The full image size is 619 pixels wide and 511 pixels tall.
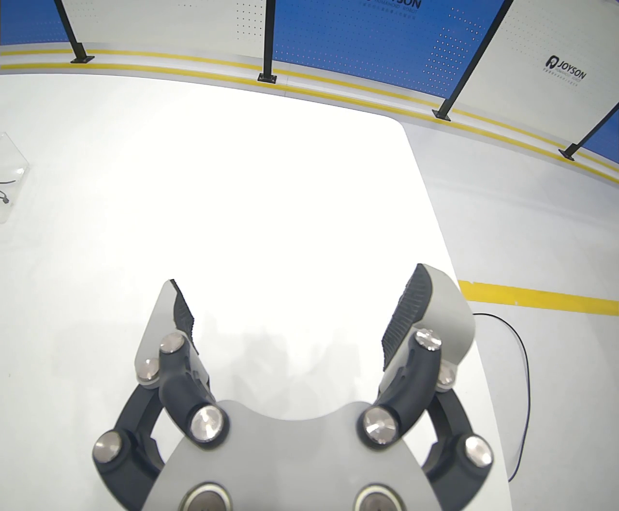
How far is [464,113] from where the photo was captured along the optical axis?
204.0 centimetres

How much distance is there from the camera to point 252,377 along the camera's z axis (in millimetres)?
174

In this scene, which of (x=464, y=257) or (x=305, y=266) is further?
(x=464, y=257)

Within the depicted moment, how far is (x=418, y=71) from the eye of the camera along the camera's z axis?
64.35 inches

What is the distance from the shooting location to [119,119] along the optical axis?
308mm

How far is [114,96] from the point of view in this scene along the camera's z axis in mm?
335

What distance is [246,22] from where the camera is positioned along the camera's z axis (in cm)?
140.1

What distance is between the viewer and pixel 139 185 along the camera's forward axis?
25.2 centimetres

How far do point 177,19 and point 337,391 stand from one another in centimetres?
202.0

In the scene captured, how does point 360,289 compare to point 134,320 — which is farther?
point 360,289

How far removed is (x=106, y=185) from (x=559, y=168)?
122.47 inches

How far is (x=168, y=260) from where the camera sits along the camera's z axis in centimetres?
21.2

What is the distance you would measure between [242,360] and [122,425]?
0.117 meters

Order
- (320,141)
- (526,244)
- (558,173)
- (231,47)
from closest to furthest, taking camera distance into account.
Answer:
1. (320,141)
2. (526,244)
3. (231,47)
4. (558,173)

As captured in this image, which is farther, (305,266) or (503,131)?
(503,131)

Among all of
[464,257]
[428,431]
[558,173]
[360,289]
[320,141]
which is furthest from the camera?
[558,173]

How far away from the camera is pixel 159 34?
4.568 feet

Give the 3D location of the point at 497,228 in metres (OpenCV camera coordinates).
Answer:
(1.100, -0.082, 1.324)

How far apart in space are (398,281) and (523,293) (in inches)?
50.08

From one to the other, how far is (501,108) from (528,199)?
0.881m

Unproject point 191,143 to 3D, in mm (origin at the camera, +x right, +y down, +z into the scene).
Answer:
(-146, -126, 300)

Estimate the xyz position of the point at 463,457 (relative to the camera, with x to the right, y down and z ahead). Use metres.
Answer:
(0.042, 0.057, 0.058)

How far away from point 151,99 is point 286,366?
408 millimetres
